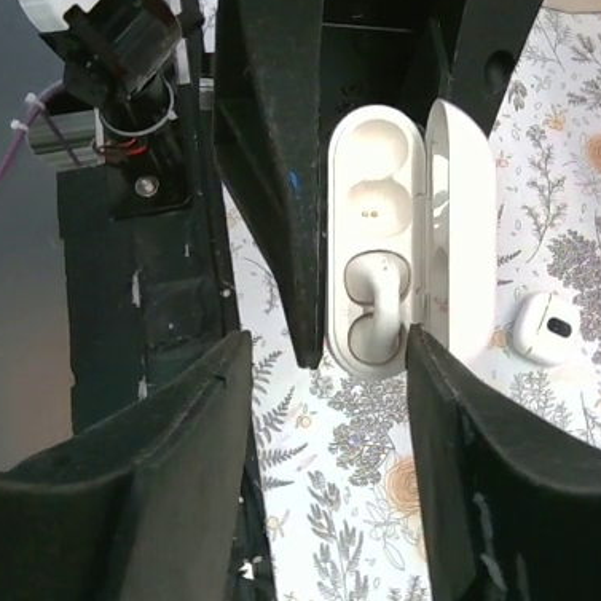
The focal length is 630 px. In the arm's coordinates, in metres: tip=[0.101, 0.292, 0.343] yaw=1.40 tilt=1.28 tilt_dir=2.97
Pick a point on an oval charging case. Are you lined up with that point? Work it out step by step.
Oval charging case: at (410, 201)
Where the gripper would land if it went straight down: (329, 346)
Gap right in the picture ~ 0.020 m
Gap up in the picture ~ 0.033 m
Picture right, in the arm's axes = (cos(yaw), sin(yaw)) = (cos(1.40), sin(1.40)) = (0.170, 0.985)
Picture up, in the arm's axes = (-sin(yaw), cos(yaw)) = (-0.985, 0.170)
Move = gap right * picture right + gap up * picture up = 0.020 * (0.170, 0.985) + 0.033 * (-0.985, 0.170) = (-0.029, 0.025) m
New position = tip + move = (0.101, 0.292) + (-0.029, 0.025) = (0.072, 0.317) m
Length of the move = sqrt((-0.029)**2 + 0.025**2) = 0.038 m
Lined up (within 0.02 m)? 0.038 >= 0.02, so no
